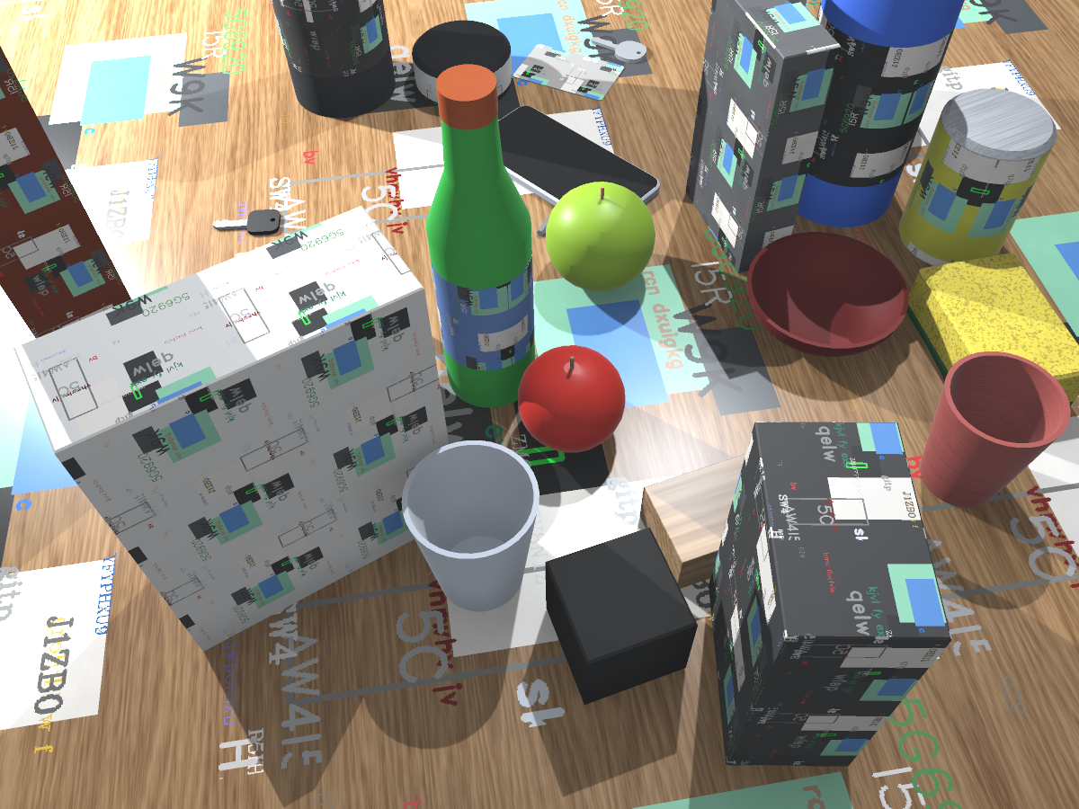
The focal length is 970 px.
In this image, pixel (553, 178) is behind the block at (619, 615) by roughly 27.6 cm.
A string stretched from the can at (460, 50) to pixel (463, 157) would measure 37.4 cm.
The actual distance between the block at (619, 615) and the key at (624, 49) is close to 57.6 cm.
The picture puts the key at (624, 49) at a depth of 87.9 cm.
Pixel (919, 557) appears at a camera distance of 39.3 cm.
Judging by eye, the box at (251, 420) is 43.5 cm from the camera.
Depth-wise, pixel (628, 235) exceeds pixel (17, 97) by 21.9 cm.
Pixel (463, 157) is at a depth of 49.9 cm.
